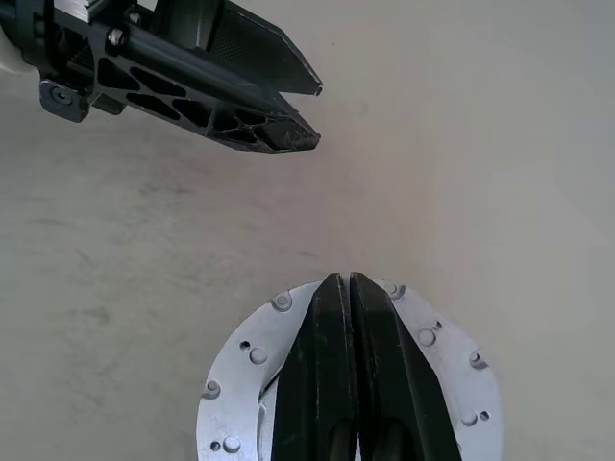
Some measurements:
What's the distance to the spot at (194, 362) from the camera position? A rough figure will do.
about 0.16 m
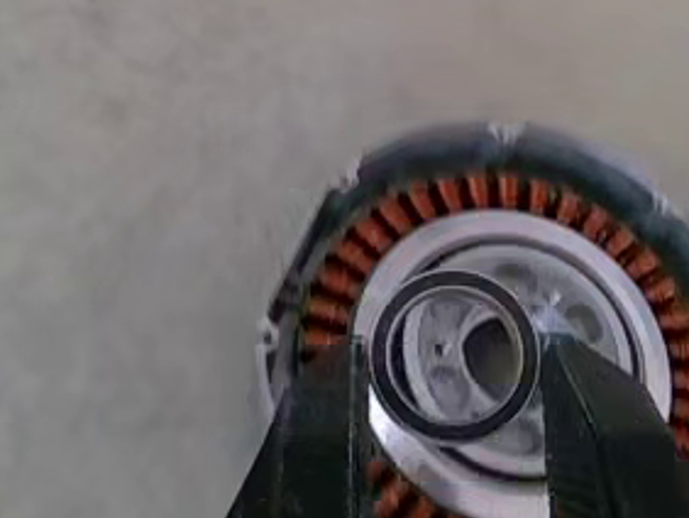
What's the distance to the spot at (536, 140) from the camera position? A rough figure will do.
about 0.19 m
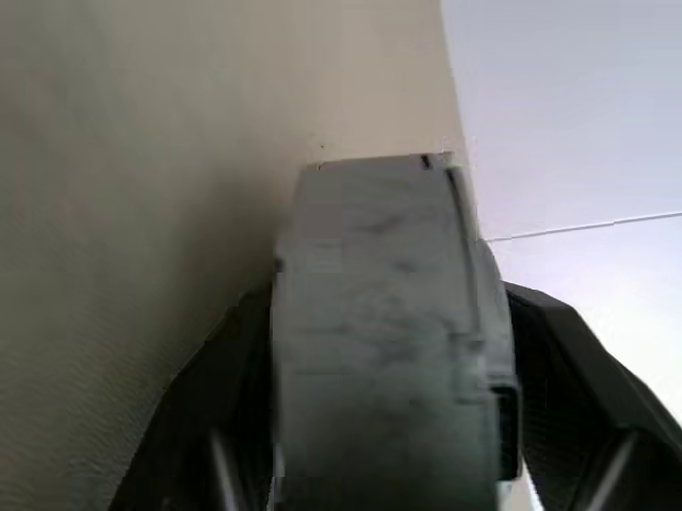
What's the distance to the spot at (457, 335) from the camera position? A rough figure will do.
about 0.06 m
